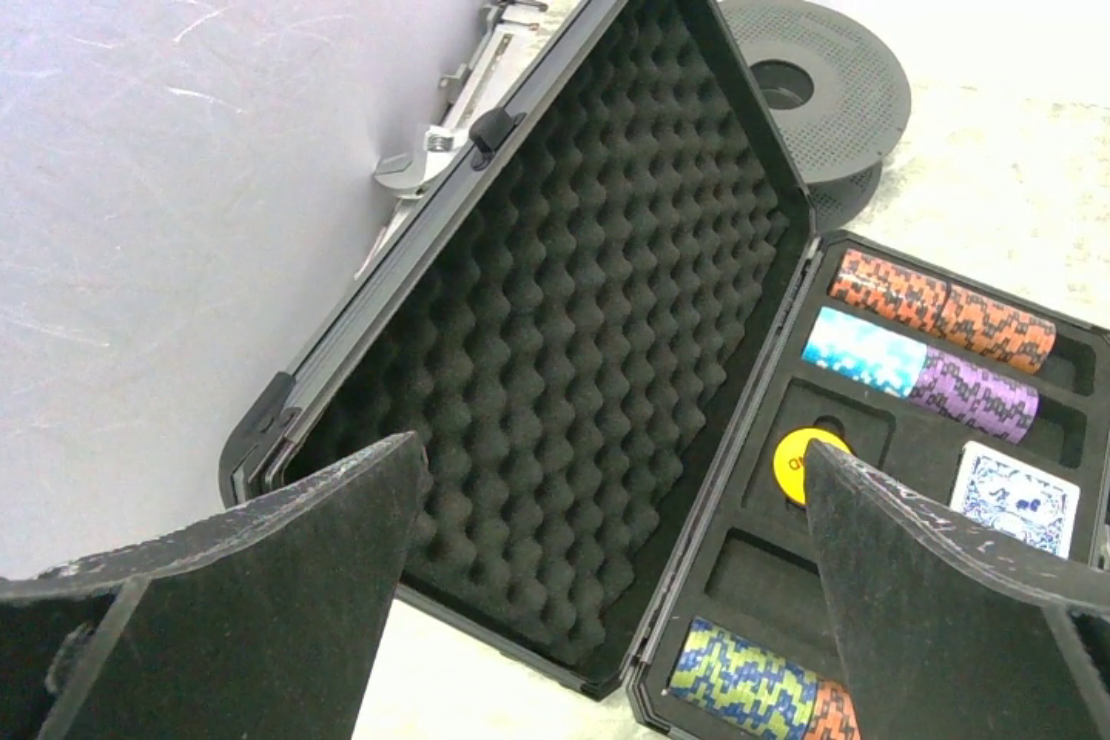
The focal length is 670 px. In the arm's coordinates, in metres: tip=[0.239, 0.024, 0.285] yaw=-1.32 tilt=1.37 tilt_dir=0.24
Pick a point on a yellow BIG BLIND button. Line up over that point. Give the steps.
Yellow BIG BLIND button: pixel (787, 463)
Where the gripper would land: (606, 606)
Error right in the picture ≈ 0.106 m
Error up in the picture ≈ 0.085 m
Picture right, in the arm's axes = (cos(yaw), sin(yaw)) = (cos(-1.32), sin(-1.32)) = (0.248, -0.969)
Picture up, in the arm's axes = (-sin(yaw), cos(yaw)) = (0.969, 0.248)
Move = error right × picture right + error up × picture up = 0.106 × (0.248, -0.969) + 0.085 × (0.969, 0.248) = (0.109, -0.082) m
Target = tip + move = (0.239, 0.024) + (0.109, -0.082) = (0.348, -0.058) m
Length of the move = √(0.109² + (-0.082)²) = 0.136 m
Lined up before moving (within 0.02 m)? 0.136 ≥ 0.02, so no
